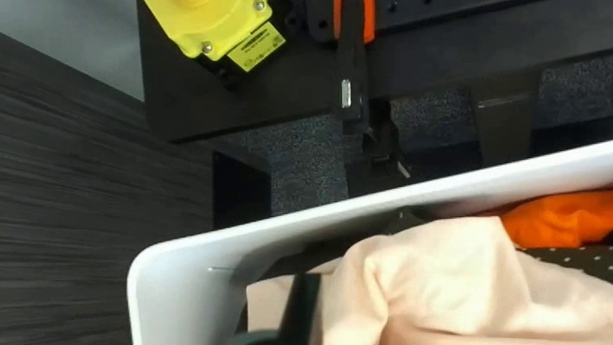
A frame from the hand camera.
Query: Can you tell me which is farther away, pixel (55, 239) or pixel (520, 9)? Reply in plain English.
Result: Pixel (55, 239), by depth.
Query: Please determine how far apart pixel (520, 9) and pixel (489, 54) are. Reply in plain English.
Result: My estimate is 3.7 cm.
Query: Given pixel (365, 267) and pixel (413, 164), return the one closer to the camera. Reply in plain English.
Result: Pixel (365, 267).
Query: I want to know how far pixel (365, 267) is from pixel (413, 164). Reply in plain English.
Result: Roughly 86.5 cm.
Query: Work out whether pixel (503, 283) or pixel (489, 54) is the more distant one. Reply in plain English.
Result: Pixel (489, 54) is deeper.
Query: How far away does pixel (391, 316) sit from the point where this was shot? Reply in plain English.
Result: I'd say 33.7 cm.
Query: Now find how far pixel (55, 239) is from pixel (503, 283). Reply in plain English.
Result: Around 52.5 cm.
